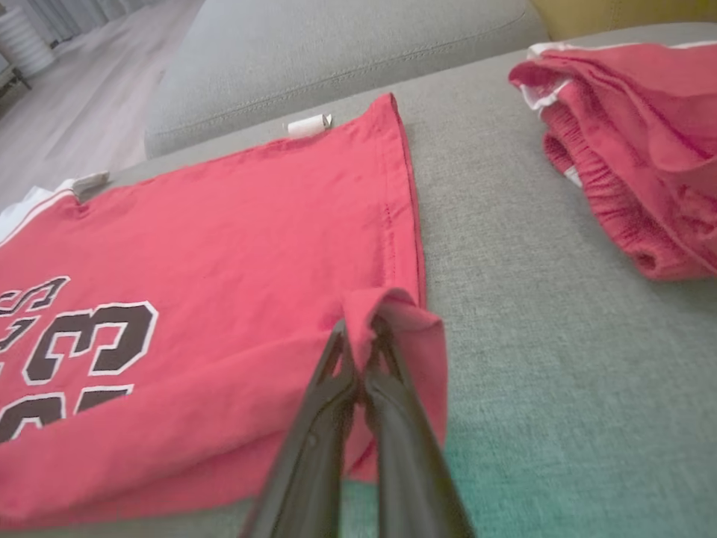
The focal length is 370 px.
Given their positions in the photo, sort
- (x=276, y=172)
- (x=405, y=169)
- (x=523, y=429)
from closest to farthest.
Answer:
(x=523, y=429), (x=405, y=169), (x=276, y=172)

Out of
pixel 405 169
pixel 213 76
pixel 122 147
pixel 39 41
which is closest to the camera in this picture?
pixel 405 169

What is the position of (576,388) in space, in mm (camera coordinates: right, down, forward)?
(78, 43, 127)

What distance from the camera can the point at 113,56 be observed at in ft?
7.290

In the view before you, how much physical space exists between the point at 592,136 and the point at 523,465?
0.131 metres

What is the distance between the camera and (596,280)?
151 mm

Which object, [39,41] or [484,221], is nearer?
[484,221]

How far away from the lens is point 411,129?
0.254 meters

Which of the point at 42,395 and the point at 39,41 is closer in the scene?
the point at 42,395

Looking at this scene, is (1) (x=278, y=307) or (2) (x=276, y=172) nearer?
(1) (x=278, y=307)

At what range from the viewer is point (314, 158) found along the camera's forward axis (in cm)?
24.9

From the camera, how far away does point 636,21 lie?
1.303 ft

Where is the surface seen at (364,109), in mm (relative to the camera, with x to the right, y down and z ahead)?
(5, -124, 296)

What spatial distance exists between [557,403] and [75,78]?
2.921 meters

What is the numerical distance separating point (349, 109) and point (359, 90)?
16.7cm

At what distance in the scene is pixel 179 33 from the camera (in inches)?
83.93

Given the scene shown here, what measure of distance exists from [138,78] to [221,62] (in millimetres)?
1695

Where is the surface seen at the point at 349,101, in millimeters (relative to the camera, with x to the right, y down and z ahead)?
(-7, -141, 320)

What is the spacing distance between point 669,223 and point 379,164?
0.144m

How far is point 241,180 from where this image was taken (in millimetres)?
255

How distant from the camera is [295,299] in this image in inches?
6.83

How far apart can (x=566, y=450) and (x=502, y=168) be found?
14.6cm

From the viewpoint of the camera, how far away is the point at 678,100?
12.2 cm
